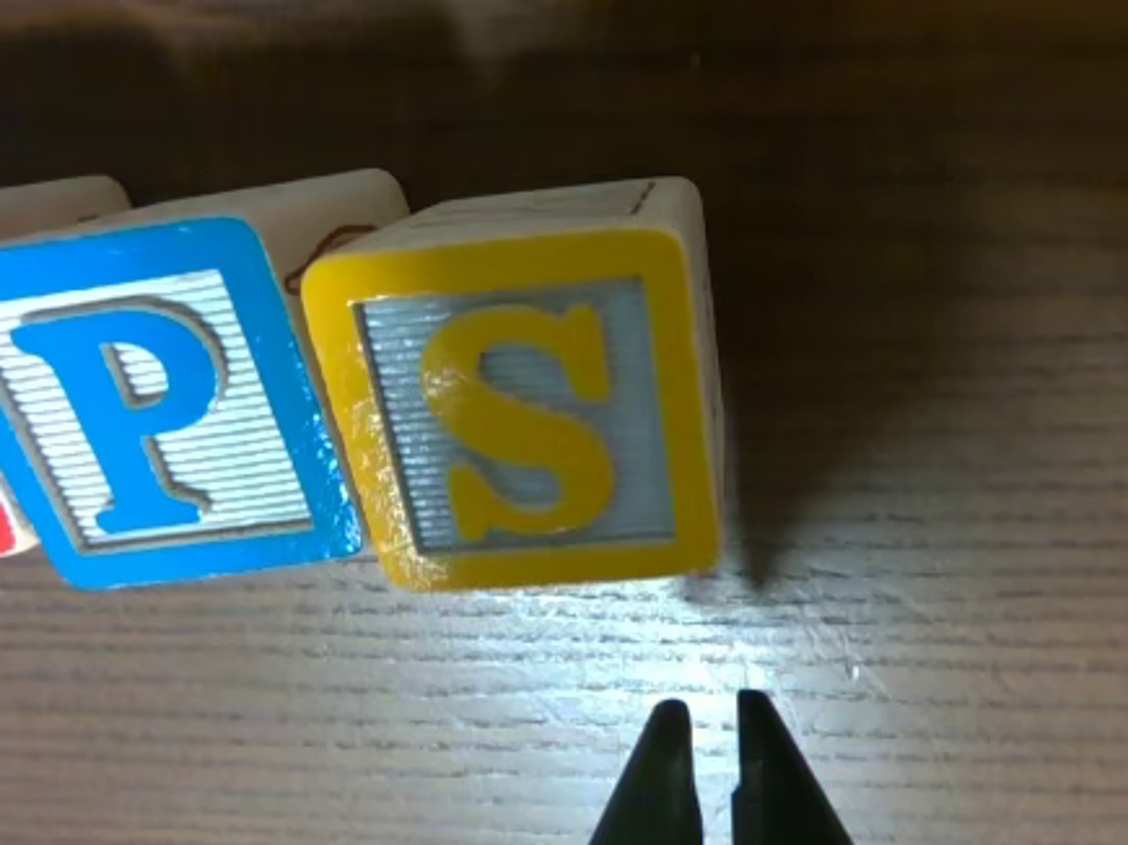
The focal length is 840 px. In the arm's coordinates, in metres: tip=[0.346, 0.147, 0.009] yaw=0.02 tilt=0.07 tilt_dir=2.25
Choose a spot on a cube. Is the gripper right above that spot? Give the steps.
Cube: at (512, 312)
Where the gripper would land: (697, 668)
Offset right in the picture ≈ -0.013 m
Offset up in the picture ≈ 0.054 m
Picture right, in the arm's axes = (cos(yaw), sin(yaw)) = (cos(0.02), sin(0.02)) = (1.000, 0.020)
Picture up, in the arm's axes = (-sin(yaw), cos(yaw)) = (-0.020, 1.000)
Move = offset right × picture right + offset up × picture up = -0.013 × (1.000, 0.020) + 0.054 × (-0.020, 1.000) = (-0.014, 0.054) m
Target = tip + move = (0.346, 0.147) + (-0.014, 0.054) = (0.332, 0.201) m
Length of the move = √((-0.014)² + 0.054²) = 0.056 m
Lined up (within 0.02 m)? 0.056 ≥ 0.02, so no
